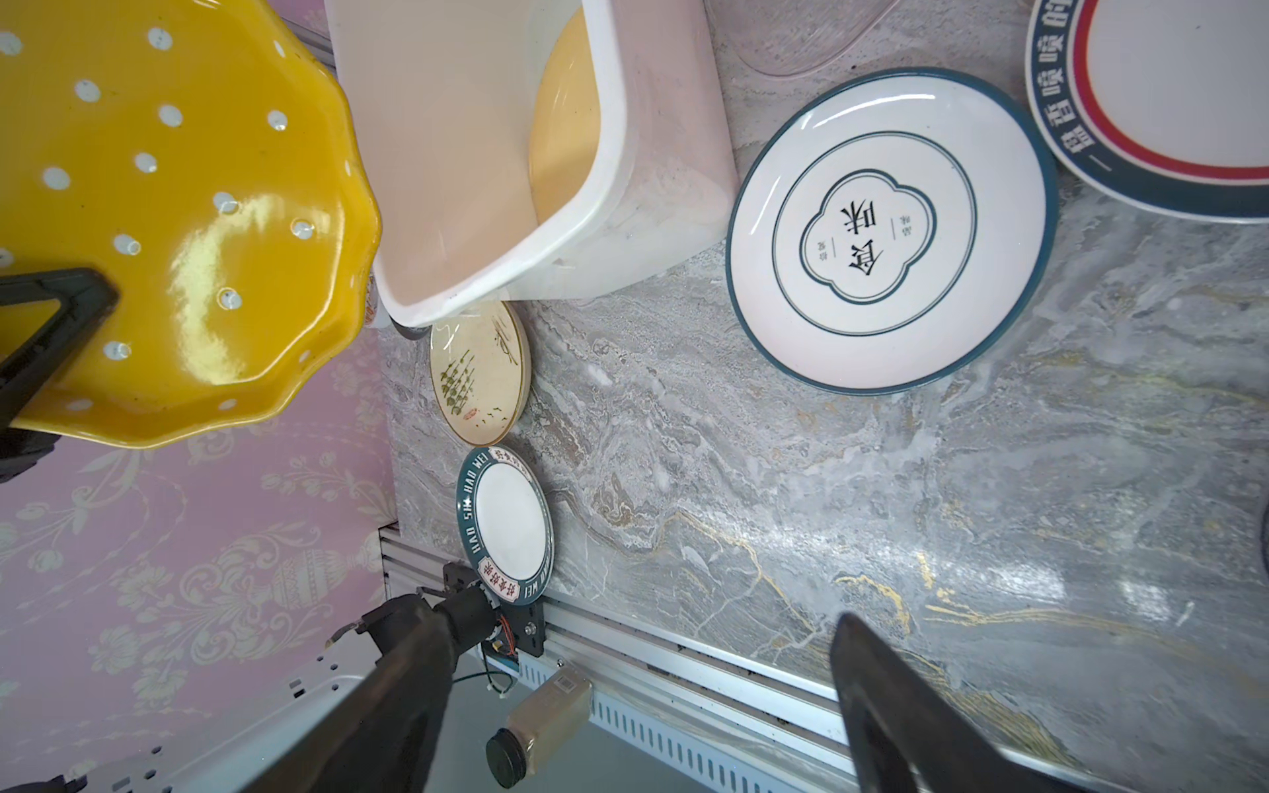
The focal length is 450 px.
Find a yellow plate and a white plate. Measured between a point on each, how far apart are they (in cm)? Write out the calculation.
Yellow plate: at (182, 177), depth ≈ 19.8 cm
White plate: at (896, 213), depth ≈ 27.6 cm
Gap across the image ≈ 36.3 cm
Depth gap = 27.6 − 19.8 = 7.8 cm
Straight-line distance = √(gap across the image² + depth gap²) = √(36.3² + 7.8²) = 37.1 cm
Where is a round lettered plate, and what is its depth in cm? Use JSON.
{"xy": [504, 519], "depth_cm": 54.6}
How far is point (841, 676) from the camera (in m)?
0.090
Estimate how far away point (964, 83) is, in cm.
24.2
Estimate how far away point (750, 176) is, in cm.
31.6
